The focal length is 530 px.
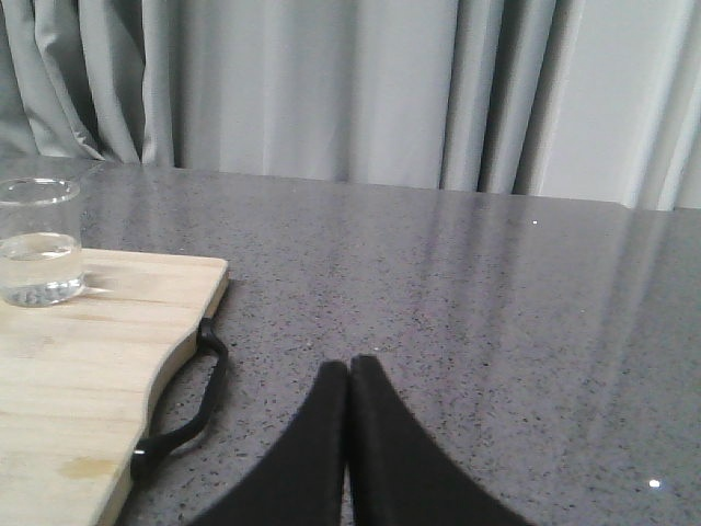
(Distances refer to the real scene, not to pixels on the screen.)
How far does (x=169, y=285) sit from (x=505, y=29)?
0.528 meters

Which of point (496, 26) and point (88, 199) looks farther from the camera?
point (496, 26)

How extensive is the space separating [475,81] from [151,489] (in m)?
0.587

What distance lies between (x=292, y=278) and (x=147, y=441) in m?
0.206

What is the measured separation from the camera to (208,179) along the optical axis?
65.0cm

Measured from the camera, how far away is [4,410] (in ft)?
0.717

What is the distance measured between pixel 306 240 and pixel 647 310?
0.925ft

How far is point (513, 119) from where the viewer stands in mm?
684

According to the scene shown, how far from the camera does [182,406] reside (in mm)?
258

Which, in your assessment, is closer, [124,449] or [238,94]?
[124,449]

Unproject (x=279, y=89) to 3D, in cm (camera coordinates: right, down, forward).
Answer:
(-9.1, -19.8, 65.6)

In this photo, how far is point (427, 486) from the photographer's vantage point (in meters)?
0.069

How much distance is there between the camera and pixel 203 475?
0.219 m

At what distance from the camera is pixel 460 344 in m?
0.339

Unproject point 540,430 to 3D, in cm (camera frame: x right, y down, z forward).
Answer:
(9.2, 8.8, 26.8)

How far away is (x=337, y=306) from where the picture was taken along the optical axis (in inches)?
14.63

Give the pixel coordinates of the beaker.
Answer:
(38, 240)

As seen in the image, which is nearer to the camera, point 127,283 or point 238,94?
point 127,283
